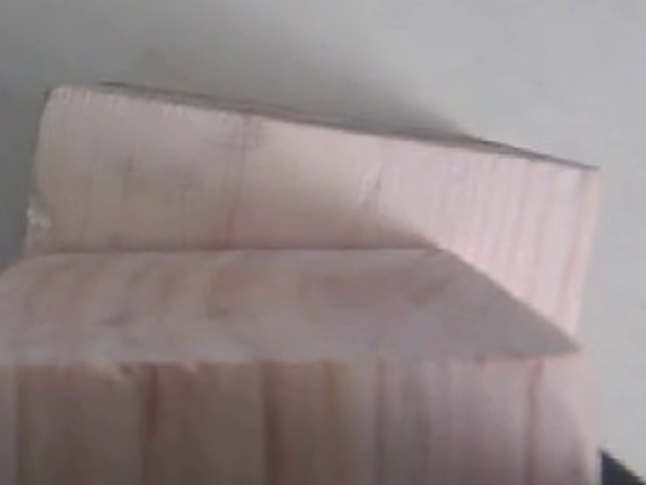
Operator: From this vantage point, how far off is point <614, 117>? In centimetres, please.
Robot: 23.0 cm
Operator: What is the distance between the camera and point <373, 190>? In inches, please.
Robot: 5.9 in
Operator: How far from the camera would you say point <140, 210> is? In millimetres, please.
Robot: 146 mm
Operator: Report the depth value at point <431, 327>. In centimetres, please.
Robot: 10.5 cm
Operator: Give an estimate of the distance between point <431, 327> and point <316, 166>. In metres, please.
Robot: 0.048 m
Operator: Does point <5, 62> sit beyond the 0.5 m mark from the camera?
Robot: no
